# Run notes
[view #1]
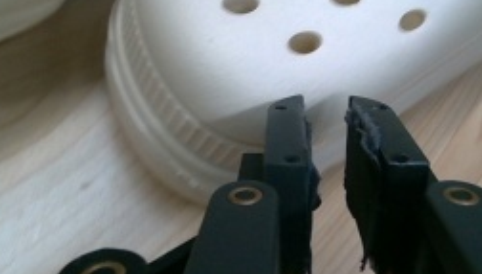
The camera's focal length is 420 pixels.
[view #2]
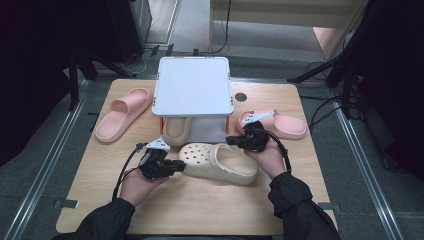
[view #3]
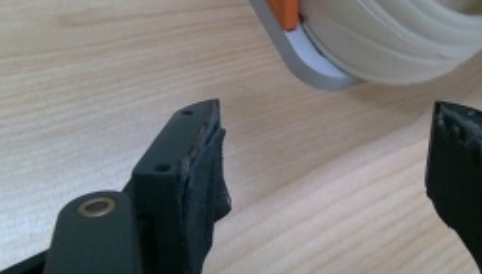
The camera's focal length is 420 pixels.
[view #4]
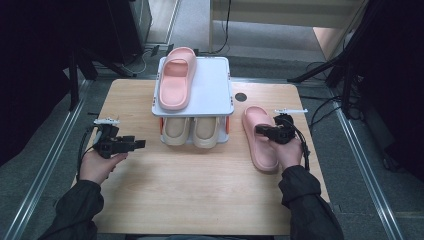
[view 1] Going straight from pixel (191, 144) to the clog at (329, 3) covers 5 centimetres.
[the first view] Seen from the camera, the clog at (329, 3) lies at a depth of 10 centimetres.
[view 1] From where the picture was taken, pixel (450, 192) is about 7 centimetres away.
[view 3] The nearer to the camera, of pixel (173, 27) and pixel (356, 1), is pixel (356, 1).
